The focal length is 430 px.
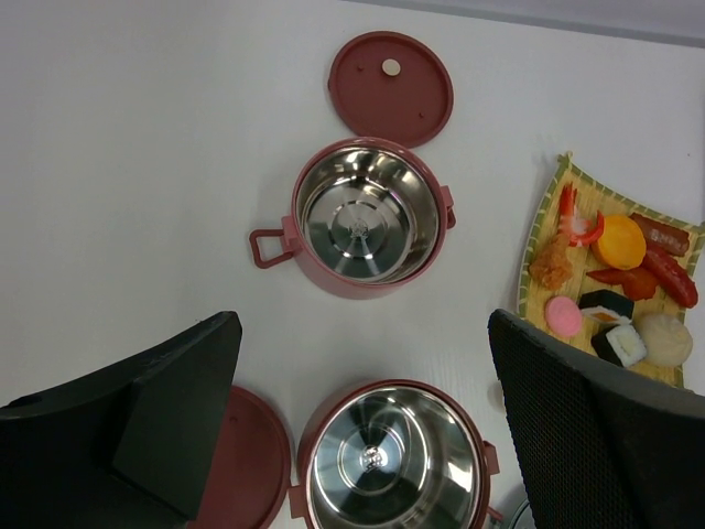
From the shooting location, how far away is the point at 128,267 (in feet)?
1.298

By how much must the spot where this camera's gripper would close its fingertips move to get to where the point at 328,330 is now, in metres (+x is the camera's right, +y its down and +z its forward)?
(-0.030, 0.044, 0.271)

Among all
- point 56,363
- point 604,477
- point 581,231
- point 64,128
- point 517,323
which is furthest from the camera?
point 581,231

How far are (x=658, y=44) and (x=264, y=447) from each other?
732 mm

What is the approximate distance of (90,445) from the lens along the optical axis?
0.232 feet

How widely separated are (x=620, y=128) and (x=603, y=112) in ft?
0.101

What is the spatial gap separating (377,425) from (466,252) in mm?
206

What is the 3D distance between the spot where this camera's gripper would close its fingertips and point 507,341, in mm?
48

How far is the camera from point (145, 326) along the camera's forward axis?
1.271ft

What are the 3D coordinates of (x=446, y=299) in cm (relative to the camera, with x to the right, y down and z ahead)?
(9.3, 3.6, 45.3)

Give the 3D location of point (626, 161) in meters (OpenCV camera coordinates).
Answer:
(0.344, -0.133, 0.546)

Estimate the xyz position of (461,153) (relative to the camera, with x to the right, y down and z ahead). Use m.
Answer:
(0.119, -0.129, 0.498)

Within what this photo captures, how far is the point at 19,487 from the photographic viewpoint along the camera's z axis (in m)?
0.059

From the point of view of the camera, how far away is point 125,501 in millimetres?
81

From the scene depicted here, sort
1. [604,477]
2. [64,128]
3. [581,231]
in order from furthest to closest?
[581,231] > [64,128] > [604,477]

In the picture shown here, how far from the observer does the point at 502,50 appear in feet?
1.787

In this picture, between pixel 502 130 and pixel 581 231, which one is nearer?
pixel 581 231

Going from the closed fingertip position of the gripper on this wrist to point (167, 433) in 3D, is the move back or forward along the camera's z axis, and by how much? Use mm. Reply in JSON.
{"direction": "back", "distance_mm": 52}

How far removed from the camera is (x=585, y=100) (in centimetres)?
55.4

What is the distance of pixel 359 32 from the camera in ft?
1.660

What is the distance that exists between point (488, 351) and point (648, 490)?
0.399 m

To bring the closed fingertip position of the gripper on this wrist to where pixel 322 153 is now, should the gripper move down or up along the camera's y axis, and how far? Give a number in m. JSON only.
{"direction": "up", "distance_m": 0.120}

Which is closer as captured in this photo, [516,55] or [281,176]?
[281,176]

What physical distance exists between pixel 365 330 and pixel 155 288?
20.1cm

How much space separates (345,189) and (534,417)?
360mm

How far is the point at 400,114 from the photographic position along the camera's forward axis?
49.0 cm

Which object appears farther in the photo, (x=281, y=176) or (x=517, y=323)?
(x=281, y=176)
